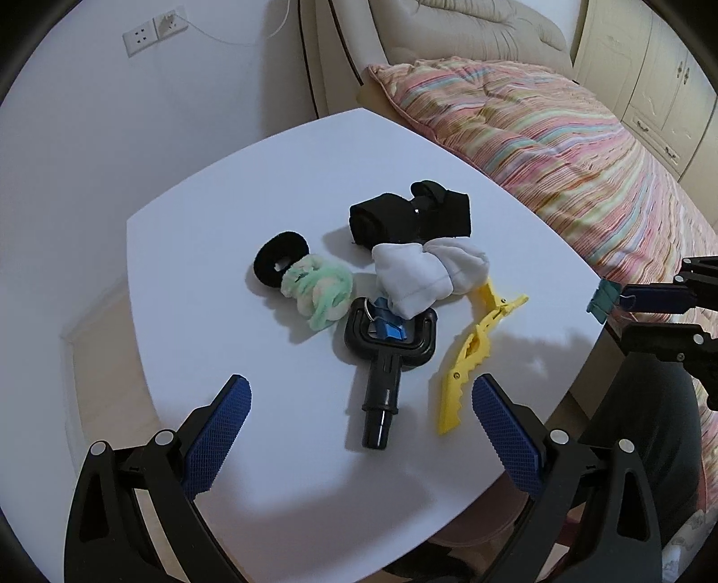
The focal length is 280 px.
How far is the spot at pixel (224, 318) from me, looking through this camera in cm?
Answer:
16.6
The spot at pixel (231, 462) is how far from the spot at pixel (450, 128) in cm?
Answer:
59.4
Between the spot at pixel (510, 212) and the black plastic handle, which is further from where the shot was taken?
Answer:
spot at pixel (510, 212)
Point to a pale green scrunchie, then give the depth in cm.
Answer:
(320, 289), 14.5 centimeters
